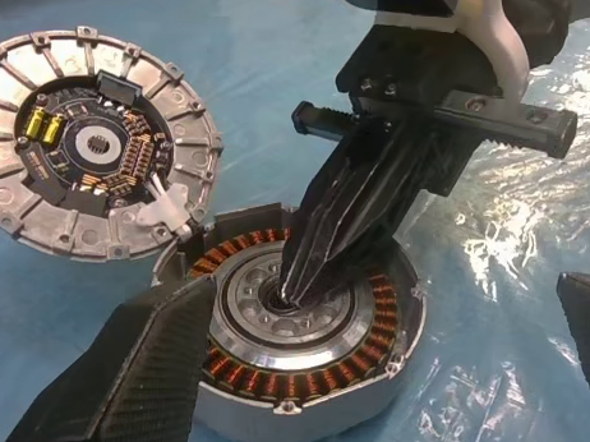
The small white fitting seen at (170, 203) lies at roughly 16.5 cm from the camera.
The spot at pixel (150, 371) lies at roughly 7.2 cm from the camera.
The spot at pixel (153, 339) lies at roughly 7.5 cm from the camera.
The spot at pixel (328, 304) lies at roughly 15.8 cm from the camera.
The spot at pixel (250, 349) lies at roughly 14.3 cm from the camera.
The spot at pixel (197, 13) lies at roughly 51.0 cm from the camera.
